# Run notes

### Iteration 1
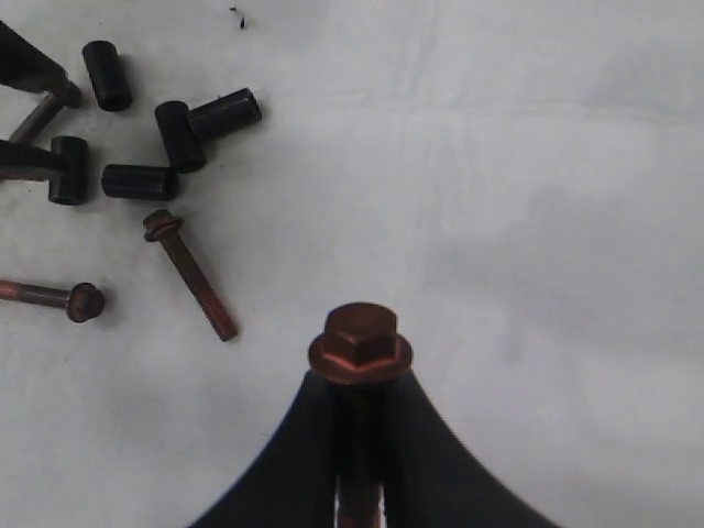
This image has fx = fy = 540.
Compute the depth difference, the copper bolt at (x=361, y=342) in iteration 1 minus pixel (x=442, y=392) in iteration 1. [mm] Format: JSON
{"result_mm": -166}
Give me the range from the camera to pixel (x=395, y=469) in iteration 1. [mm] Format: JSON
{"result_mm": 85}

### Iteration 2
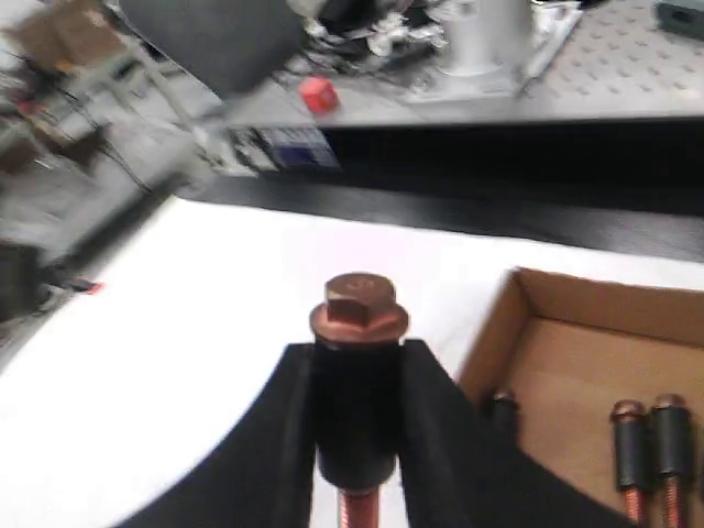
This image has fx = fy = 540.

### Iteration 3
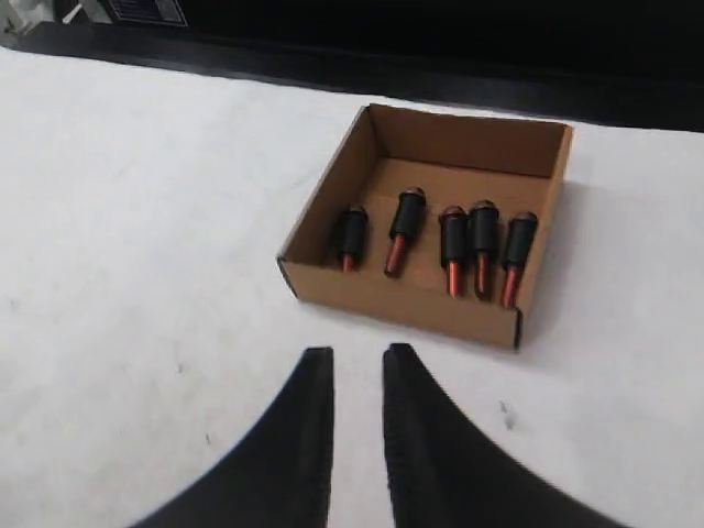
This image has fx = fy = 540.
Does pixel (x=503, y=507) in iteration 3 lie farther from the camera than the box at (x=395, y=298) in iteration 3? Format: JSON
{"result": false}
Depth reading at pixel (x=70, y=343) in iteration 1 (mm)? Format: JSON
{"result_mm": 287}
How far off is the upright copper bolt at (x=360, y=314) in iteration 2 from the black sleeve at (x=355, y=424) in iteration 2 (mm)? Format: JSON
{"result_mm": 23}
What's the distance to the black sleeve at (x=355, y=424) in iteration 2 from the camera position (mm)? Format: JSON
{"result_mm": 108}
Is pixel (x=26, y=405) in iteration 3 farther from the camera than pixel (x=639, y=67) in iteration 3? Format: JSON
{"result": false}
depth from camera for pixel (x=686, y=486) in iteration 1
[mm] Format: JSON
{"result_mm": 235}
